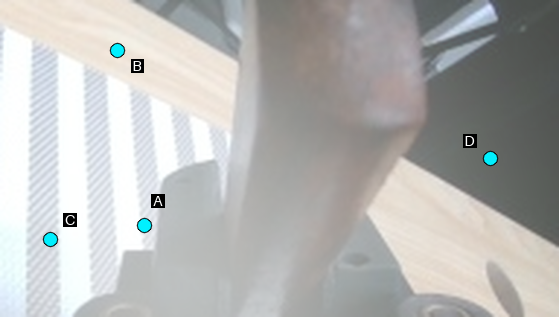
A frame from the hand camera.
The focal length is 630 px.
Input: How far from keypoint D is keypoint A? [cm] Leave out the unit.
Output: 139.5
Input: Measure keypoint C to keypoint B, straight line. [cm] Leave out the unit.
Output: 10.4
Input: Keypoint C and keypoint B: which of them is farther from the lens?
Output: keypoint B
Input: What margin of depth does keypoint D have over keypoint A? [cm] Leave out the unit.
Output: 129.5
